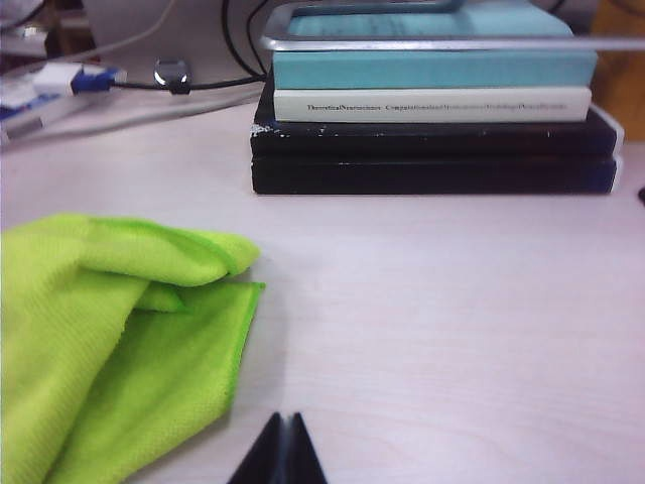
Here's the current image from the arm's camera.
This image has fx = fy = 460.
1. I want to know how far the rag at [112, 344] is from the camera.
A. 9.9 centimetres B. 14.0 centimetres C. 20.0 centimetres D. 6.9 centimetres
C
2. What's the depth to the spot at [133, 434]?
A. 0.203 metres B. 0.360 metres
A
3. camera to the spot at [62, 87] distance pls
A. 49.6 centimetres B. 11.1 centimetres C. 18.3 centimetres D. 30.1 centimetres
A
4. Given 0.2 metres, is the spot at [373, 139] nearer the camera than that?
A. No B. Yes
A
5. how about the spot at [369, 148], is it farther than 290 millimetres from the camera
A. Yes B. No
A
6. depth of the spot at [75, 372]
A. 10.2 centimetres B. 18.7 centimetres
B
